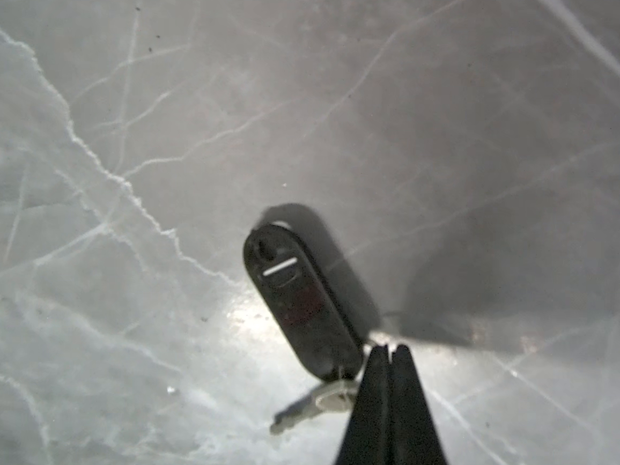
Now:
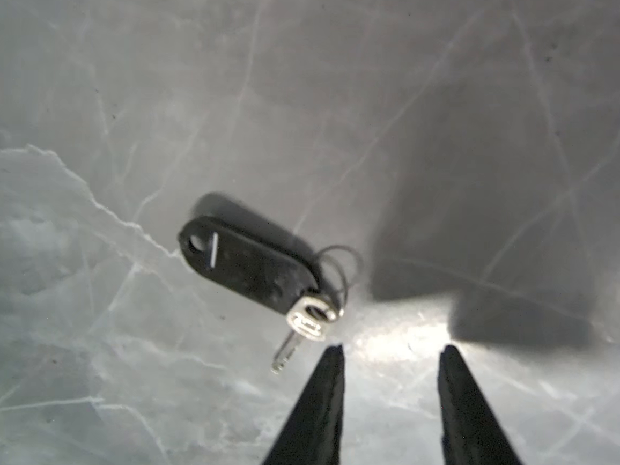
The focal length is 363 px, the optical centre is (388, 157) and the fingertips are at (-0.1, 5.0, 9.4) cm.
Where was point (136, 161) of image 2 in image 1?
[159, 112]
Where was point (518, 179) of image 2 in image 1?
[578, 294]
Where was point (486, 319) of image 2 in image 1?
[496, 399]
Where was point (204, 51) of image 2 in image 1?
[310, 37]
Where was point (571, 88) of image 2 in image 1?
out of view
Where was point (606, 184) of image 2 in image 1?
out of view
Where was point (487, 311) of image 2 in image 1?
[501, 393]
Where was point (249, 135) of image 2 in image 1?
[326, 147]
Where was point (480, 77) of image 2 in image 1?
[584, 198]
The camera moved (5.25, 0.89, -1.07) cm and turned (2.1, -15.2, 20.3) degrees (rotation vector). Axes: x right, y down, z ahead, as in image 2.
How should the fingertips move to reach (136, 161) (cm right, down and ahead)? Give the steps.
Same point in image 1: (159, 112)
Lens distortion: small
With the camera's turn undone = (159, 112) rotated by (-2.1, 15.2, -20.3) degrees = (276, 187)
Shift in x = 276 - 136 = 140 px
Pixels from centre = 276 - 388 = -112 px
Depth = (focal length × move right - pixels from centre × move ahead) / shift = (363 × 5.25 - (-112) × (-1.07)) / 140 = (1905.75 - 119.84) / 140 = 1785.91 / 140 = 12.8 cm
Right of the camera = (x - centre x) × depth / focal length = (136 - 388) × 12.8 / 363 = -8.9 cm
Down from the camera = (y - centre y) × depth / focal length = (161 - 157) × 12.8 / 363 = 0.1 cm
From the fingertips = (right, down, depth) - fingertips = (-8.9, 0.1, 12.8) - (-0.1, 5.0, 9.4) = (-8.8, -4.9, 3.4) cm
Between the fingers? no
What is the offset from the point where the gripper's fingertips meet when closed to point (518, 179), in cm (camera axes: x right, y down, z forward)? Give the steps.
Same point in image 1: (578, 294)
Lens distortion: small
With the camera's turn undone = (578, 294) rotated by (-2.1, 15.2, -20.3) degrees = (778, 230)
Shift in x = 778 - 518 = 260 px
Pixels from centre = 778 - 388 = 390 px
Depth = (focal length × move right - pixels from centre × move ahead) / shift = (363 × 5.25 - 390 × (-1.07)) / 260 = (1905.75 - (-417.3)) / 260 = 2323.05 / 260 = 8.9 cm
Right of the camera = (x - centre x) × depth / focal length = (518 - 388) × 8.9 / 363 = 3.2 cm
Down from the camera = (y - centre y) × depth / focal length = (179 - 157) × 8.9 / 363 = 0.5 cm
From the fingertips = (right, down, depth) - fingertips = (3.2, 0.5, 8.9) - (-0.1, 5.0, 9.4) = (3.3, -4.5, -0.5) cm
Between the fingers? no
